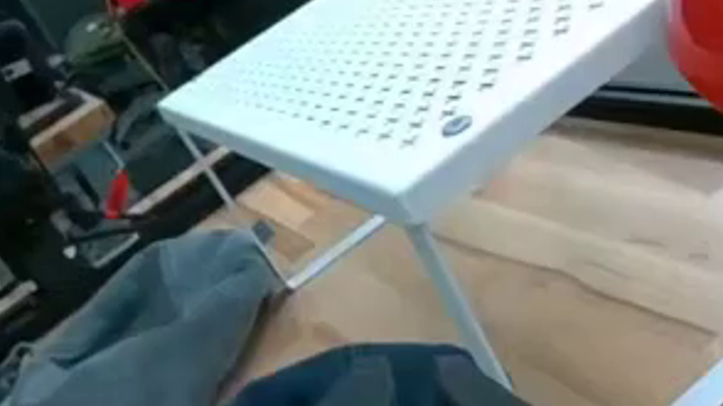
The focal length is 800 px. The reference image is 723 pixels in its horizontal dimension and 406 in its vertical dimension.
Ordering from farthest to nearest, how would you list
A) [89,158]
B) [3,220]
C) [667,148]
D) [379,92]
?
[89,158] → [3,220] → [667,148] → [379,92]

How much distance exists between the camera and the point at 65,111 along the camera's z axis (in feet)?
5.957

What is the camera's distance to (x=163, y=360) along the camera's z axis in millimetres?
468

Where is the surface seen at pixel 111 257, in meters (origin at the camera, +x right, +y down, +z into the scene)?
(-0.233, 0.051, 0.738)

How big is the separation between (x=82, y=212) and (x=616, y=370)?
602 millimetres

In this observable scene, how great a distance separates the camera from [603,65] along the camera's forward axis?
238 millimetres

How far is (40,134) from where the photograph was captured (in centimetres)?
170.1

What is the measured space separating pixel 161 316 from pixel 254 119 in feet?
0.833

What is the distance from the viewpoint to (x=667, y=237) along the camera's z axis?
409 mm

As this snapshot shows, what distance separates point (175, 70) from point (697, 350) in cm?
474.4

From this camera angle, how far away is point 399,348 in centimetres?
40.2

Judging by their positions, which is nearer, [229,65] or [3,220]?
[229,65]

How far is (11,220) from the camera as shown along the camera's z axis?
0.700 meters

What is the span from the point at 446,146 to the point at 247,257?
0.330m

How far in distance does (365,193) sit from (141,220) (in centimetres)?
59.0

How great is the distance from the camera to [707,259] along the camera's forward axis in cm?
37.9

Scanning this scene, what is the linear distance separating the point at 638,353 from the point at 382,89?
0.164 meters

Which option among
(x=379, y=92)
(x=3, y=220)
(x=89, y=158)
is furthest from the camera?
(x=89, y=158)

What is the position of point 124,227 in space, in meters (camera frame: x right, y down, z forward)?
(-0.232, 0.025, 0.774)

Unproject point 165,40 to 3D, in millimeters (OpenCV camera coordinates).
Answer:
(-1202, -986, 4957)

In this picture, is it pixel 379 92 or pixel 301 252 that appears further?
pixel 301 252

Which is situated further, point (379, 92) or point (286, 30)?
point (286, 30)

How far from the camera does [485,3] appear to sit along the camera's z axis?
329 mm
